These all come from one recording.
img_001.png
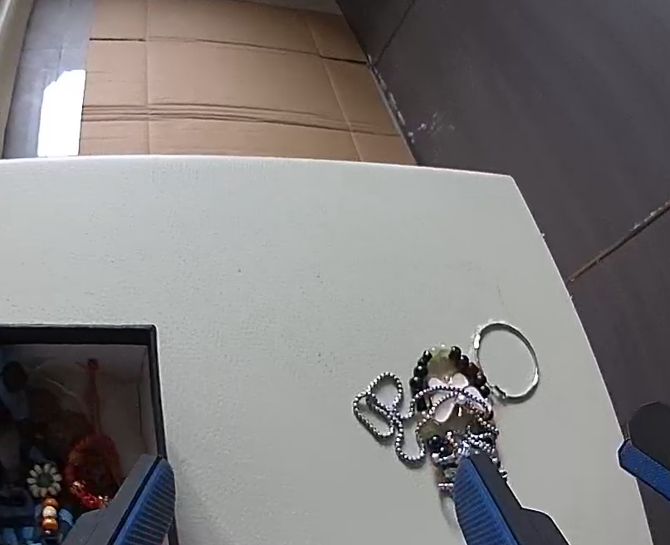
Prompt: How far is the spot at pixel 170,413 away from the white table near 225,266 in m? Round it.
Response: 0.08

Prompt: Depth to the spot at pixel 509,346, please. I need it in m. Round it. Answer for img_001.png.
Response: 0.31

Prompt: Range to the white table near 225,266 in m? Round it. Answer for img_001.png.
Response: 0.26

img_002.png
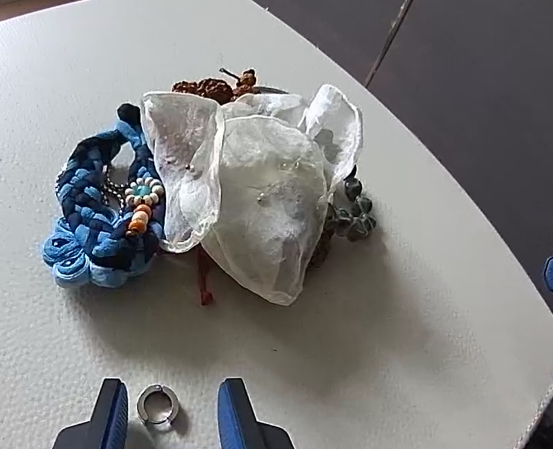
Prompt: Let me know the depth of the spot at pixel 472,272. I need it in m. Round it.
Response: 0.20

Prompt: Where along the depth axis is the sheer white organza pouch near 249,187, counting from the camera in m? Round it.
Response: 0.13

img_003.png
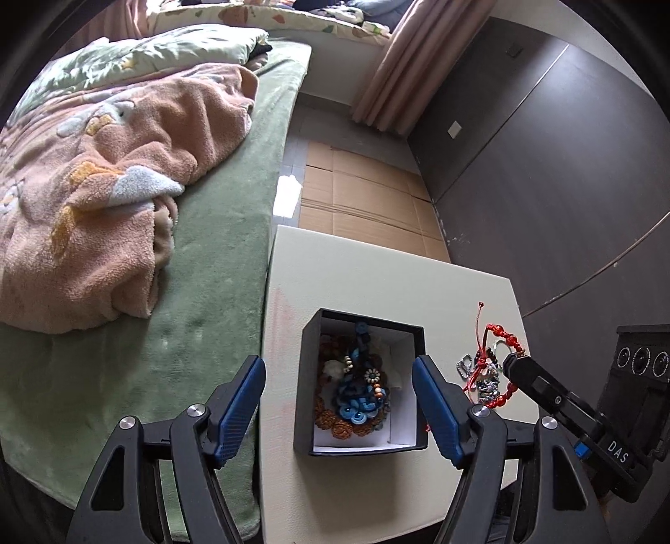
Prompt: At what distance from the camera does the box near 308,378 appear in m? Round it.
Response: 0.19

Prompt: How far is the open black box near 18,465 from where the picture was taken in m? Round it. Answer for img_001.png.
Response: 0.15

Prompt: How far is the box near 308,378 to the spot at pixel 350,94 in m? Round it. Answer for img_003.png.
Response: 1.71

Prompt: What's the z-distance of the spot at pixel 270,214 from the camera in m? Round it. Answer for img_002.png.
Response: 0.14

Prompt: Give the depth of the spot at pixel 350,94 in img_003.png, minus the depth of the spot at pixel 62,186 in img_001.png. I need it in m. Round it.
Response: 1.04

